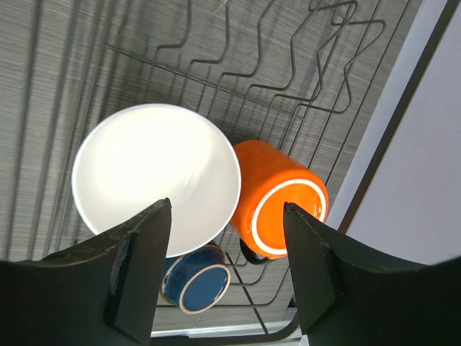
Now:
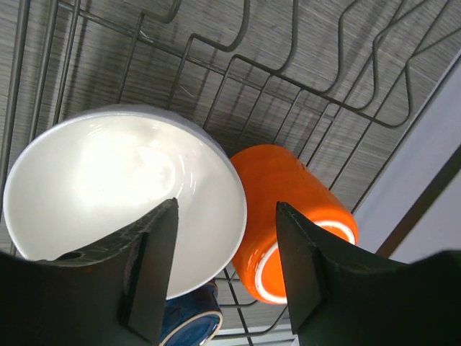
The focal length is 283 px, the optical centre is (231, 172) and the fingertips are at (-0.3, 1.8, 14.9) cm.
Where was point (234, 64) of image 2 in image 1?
[223, 80]
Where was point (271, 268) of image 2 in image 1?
[263, 221]
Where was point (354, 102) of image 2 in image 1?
[314, 104]
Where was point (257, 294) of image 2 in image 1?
[256, 247]
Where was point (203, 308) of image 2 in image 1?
[211, 260]
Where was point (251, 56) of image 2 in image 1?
[235, 72]
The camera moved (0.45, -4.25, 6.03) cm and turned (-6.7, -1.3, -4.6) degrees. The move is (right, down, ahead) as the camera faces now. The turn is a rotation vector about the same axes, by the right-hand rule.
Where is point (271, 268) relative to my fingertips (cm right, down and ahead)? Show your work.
Match in image 1: (263, 221)
Lens distortion: small
With the camera's turn undone = (263, 221) rotated by (6.7, 1.3, 4.6) degrees = (266, 190)
Shift in y = 190 − 268 = -78 px
Pixels from centre = 190 − 172 = 18 px
Depth = (focal length × move down − pixels from centre × move ahead) ÷ shift = (283 × (-4.25) − 18 × 6.03) ÷ (-78) = (-1202.75 − 108.54) ÷ (-78) = -1311.29 ÷ (-78) = 16.8 cm
Right of the camera = (x − centre x) × depth ÷ focal length = (271 − 231) × 16.8 ÷ 283 = 2.4 cm
Down from the camera = (y − centre y) × depth ÷ focal length = (268 − 172) × 16.8 ÷ 283 = 5.7 cm
Offset = (right, down, depth) − fingertips = (2.4, 5.7, 16.8) − (-0.3, 1.8, 14.9) = (2.7, 3.9, 1.9) cm
Would the fingertips close on that exact spot? no
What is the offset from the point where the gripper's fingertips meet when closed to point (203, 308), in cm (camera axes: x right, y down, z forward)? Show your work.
Match in image 1: (211, 260)
Lens distortion: small
With the camera's turn undone = (211, 260) rotated by (6.7, 1.3, 4.6) degrees = (212, 223)
Shift in y = 223 − 308 = -85 px
Pixels from centre = 223 − 172 = 51 px
Depth = (focal length × move down − pixels from centre × move ahead) ÷ shift = (283 × (-4.25) − 51 × 6.03) ÷ (-85) = (-1202.75 − 307.53) ÷ (-85) = -1510.28 ÷ (-85) = 17.8 cm
Right of the camera = (x − centre x) × depth ÷ focal length = (203 − 231) × 17.8 ÷ 283 = -1.8 cm
Down from the camera = (y − centre y) × depth ÷ focal length = (308 − 172) × 17.8 ÷ 283 = 8.6 cm
Offset = (right, down, depth) − fingertips = (-1.8, 8.6, 17.8) − (-0.3, 1.8, 14.9) = (-1.5, 6.8, 2.9) cm
Would the fingertips close on that exact spot? no
